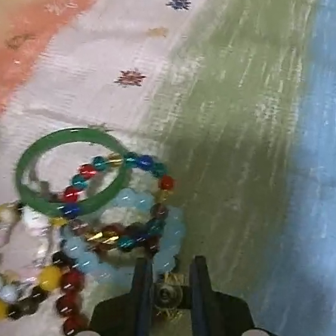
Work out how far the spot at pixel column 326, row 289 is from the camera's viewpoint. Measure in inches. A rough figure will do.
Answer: about 7 inches
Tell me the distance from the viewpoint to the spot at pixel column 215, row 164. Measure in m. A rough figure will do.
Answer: about 0.23 meters
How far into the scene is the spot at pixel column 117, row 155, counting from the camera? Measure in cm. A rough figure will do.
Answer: about 22 centimeters
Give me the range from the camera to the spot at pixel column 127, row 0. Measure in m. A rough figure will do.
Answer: about 0.35 meters
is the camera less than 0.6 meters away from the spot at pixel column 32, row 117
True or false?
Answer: true
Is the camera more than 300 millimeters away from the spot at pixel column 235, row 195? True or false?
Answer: false
